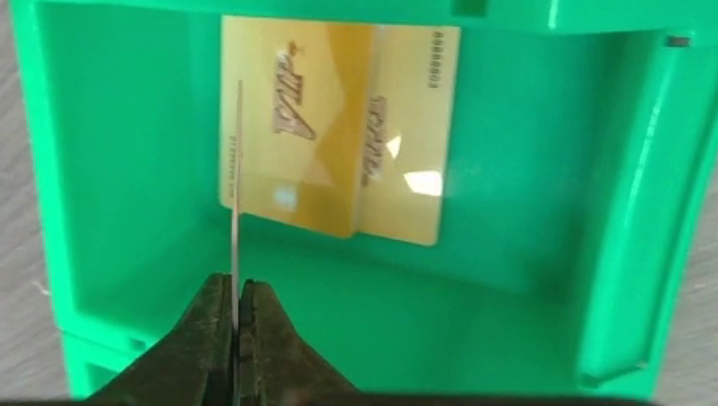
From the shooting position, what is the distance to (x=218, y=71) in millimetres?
248

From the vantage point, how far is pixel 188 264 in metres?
0.25

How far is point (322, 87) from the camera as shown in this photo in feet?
0.77

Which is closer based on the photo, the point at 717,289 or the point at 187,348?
the point at 187,348

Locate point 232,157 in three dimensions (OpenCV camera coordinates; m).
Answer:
(-0.049, -0.017, 0.256)

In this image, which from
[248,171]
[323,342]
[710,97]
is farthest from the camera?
[248,171]

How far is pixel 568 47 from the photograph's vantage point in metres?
0.21

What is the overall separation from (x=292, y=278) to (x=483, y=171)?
75 mm

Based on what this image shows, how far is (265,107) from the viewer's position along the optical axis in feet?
0.80

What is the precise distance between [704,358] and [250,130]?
0.550ft

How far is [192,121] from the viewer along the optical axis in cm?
25.5

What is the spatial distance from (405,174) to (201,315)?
0.14 m

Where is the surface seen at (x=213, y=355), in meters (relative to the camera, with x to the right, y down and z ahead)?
(-0.020, 0.021, 0.093)

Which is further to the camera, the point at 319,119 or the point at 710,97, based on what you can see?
the point at 319,119

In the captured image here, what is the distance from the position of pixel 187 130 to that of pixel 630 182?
0.15 m

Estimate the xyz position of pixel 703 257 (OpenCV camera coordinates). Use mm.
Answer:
(101, 16, 221)

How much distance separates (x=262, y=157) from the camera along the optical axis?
0.25m

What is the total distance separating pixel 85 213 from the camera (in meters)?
0.21

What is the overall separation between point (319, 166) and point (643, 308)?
0.11 metres

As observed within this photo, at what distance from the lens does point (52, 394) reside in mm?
367

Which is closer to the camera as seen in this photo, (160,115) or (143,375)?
(143,375)

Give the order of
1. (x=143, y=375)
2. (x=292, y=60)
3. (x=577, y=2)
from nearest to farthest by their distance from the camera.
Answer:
(x=143, y=375) → (x=577, y=2) → (x=292, y=60)
